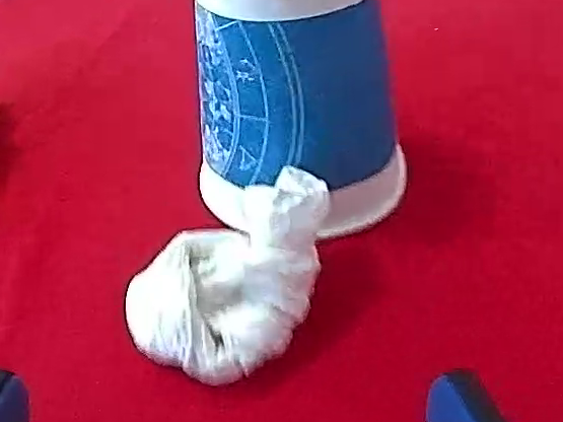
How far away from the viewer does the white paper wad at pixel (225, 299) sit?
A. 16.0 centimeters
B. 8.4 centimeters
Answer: A
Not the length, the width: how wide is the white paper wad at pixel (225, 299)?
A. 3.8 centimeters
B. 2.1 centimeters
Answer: A
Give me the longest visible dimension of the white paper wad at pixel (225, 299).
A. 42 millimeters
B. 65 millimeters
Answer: B
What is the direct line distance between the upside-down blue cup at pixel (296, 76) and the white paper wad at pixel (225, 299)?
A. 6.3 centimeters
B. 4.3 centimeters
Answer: A
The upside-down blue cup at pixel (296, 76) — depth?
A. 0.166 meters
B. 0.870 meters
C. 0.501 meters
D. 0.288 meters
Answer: A
